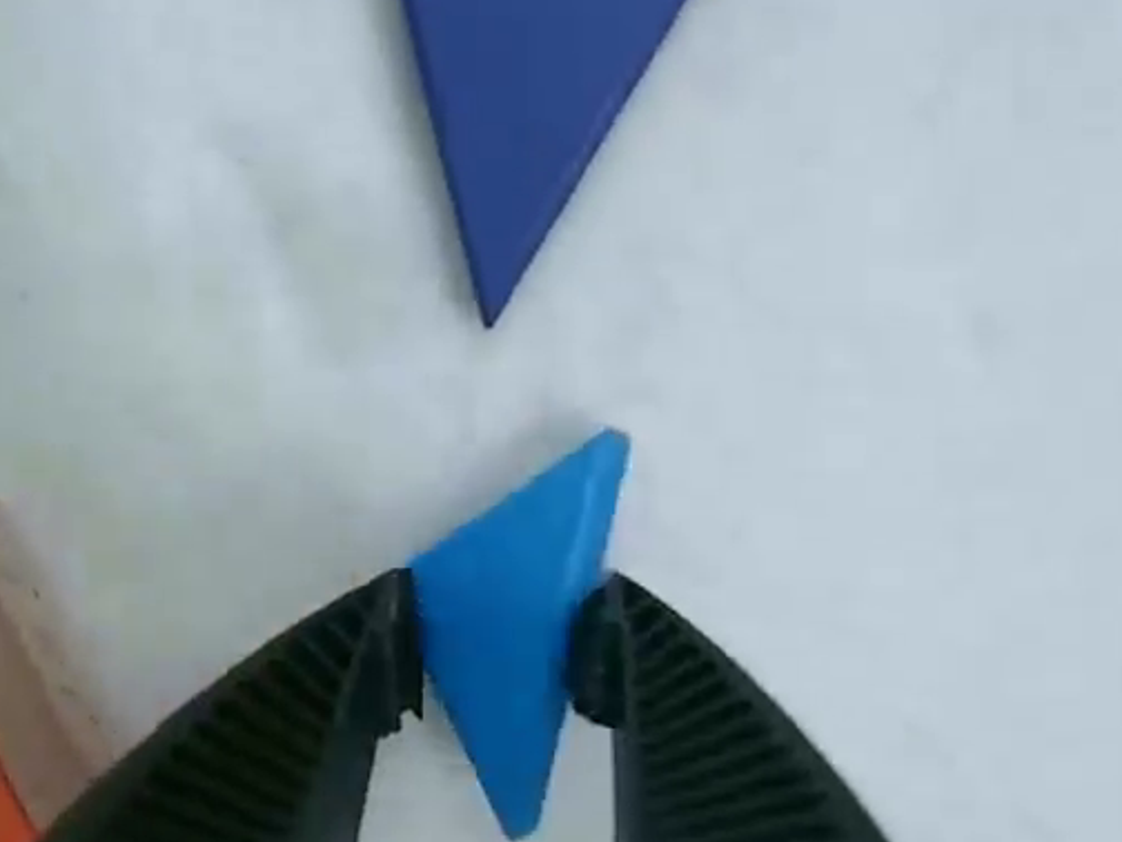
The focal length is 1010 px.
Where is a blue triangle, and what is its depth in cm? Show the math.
Location: (504, 586)
Endpoints: (417, 596), (566, 635)
Apparent size = √((566 − 417)² + (635 − 596)²) = 154 px
True size ≈ 1.9 cm
Depth = focal length × true size / apparent size = 1010 × 1.9 / 154 = 12.5 cm
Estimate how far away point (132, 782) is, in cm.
9.2
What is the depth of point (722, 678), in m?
0.10
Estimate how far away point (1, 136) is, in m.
0.12
